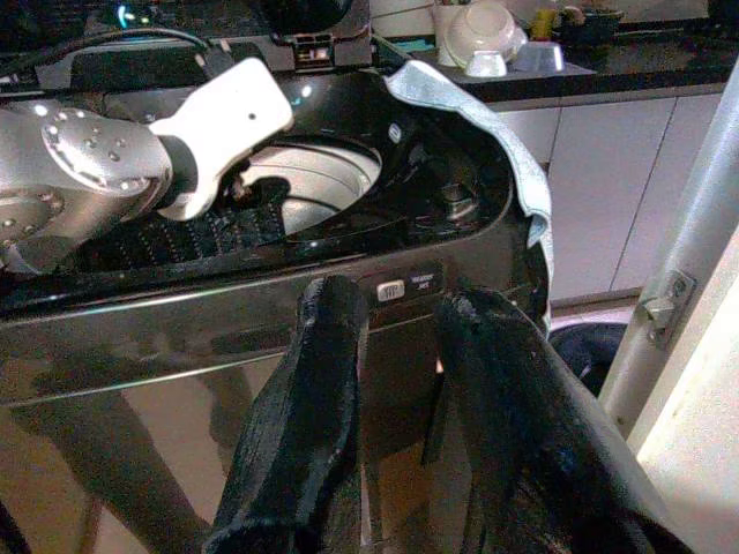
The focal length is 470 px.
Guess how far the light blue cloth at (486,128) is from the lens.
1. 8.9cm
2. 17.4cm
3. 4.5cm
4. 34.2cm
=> 4. 34.2cm
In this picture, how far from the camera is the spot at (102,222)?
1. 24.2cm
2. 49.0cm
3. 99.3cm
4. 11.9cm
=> 1. 24.2cm
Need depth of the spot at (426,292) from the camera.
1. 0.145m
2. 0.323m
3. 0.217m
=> 2. 0.323m
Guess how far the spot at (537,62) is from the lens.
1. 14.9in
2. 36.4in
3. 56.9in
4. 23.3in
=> 2. 36.4in
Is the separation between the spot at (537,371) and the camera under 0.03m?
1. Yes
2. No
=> 2. No
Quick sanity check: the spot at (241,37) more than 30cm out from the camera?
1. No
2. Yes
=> 2. Yes
